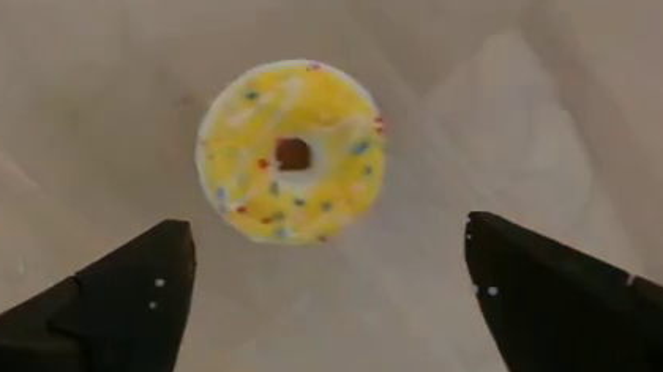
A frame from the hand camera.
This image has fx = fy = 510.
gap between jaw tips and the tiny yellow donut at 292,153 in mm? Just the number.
27
